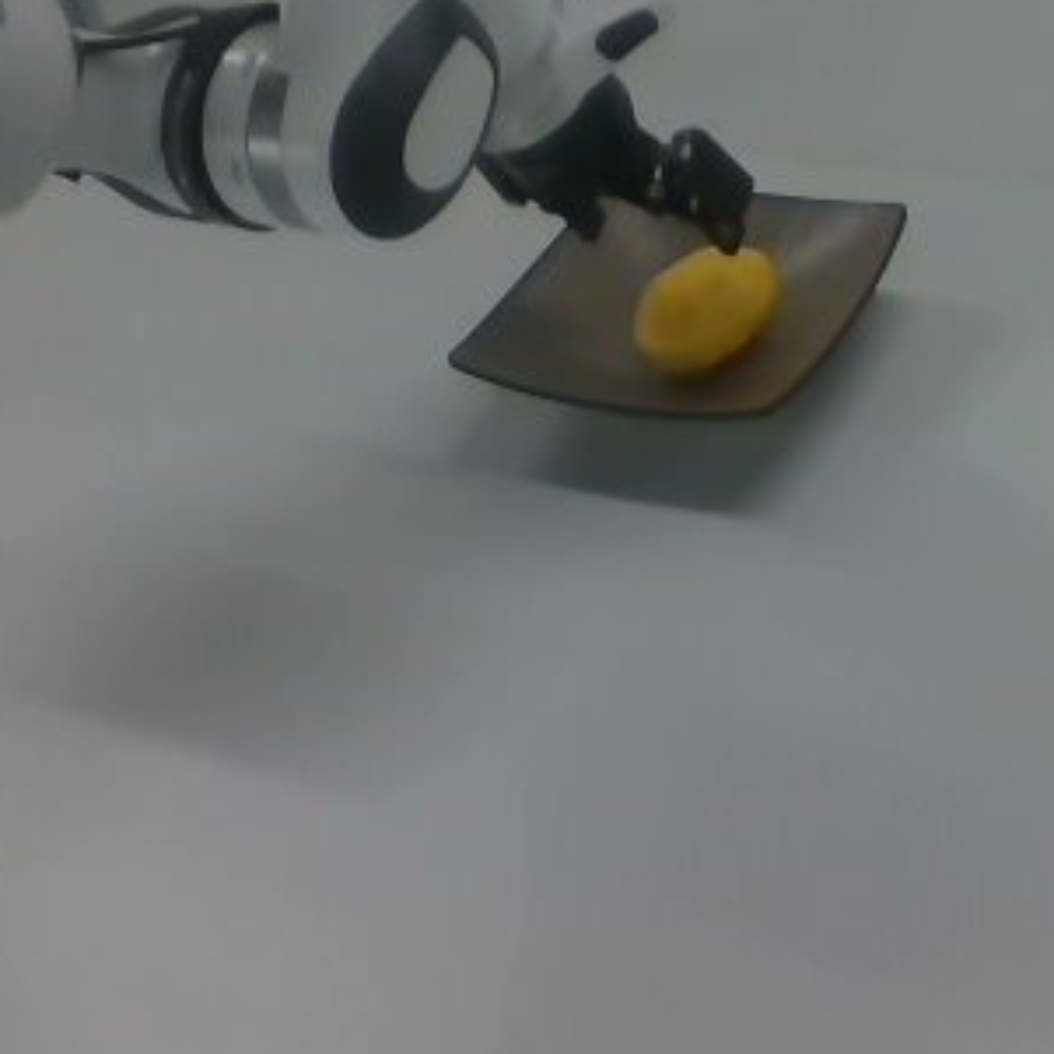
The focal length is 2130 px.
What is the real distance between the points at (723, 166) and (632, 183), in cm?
4.9
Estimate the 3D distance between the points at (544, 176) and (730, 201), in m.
0.104
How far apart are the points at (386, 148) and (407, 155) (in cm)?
1.1
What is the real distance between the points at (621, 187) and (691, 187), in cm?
4.2
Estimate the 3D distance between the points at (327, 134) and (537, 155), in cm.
17.5
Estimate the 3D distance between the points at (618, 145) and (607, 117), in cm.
1.8
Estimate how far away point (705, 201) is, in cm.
109.7
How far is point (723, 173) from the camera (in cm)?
109.7
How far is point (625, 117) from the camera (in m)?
1.077
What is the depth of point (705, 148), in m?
1.085
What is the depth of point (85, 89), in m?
0.912
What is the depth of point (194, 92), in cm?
93.6
